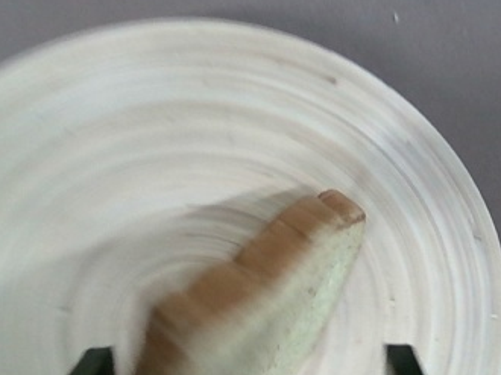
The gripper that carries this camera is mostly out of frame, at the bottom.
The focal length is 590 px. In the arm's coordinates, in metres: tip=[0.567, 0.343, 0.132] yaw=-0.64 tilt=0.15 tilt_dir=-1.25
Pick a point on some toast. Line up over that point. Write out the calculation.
Toast: pixel (231, 357)
Spot straight below the gripper: (249, 356)
Error right in the picture ≈ -0.005 m
Error up in the picture ≈ 0.002 m
Picture right, in the arm's axes = (cos(yaw), sin(yaw)) = (cos(-0.64), sin(-0.64)) = (0.802, -0.597)
Picture up, in the arm's axes = (-sin(yaw), cos(yaw)) = (0.597, 0.802)
Move = error right × picture right + error up × picture up = -0.005 × (0.802, -0.597) + 0.002 × (0.597, 0.802) = (-0.003, 0.005) m
New position = tip + move = (0.567, 0.343) + (-0.003, 0.005) = (0.564, 0.348) m
Distance to move = √((-0.003)² + 0.005²) = 0.006 m
Lined up to begin with (within 0.02 m)? 0.006 < 0.02, so yes
